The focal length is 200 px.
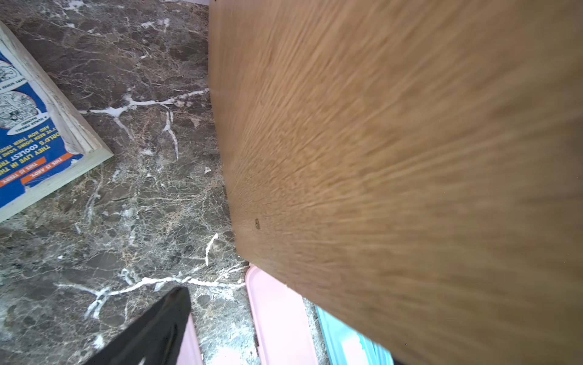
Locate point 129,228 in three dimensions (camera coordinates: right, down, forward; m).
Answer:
(-0.201, 0.056, 0.265)

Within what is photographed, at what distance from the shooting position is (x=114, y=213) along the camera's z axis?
262 mm

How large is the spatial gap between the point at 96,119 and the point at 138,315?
0.245 metres

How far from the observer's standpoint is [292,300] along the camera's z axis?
0.311 meters

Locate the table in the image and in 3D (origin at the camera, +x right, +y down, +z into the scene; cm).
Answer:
(126, 205), at (-20.8, 2.9, 26.8)

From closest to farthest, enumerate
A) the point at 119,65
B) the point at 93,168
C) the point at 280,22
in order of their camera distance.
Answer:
the point at 280,22
the point at 93,168
the point at 119,65

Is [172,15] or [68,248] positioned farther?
[172,15]

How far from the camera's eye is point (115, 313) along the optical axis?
0.797 ft

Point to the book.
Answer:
[32,142]

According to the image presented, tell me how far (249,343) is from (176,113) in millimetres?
330

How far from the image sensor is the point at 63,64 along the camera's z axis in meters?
0.275

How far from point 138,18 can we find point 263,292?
437mm

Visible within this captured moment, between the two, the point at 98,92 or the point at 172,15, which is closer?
the point at 98,92

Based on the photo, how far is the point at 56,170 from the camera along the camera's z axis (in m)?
0.228

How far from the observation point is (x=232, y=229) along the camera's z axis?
30.6cm

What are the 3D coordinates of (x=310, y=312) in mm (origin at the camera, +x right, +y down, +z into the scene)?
(40, 190, 318)

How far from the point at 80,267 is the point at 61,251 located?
0.028m

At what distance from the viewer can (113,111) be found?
0.284 meters

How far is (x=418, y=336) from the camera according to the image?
4.1cm
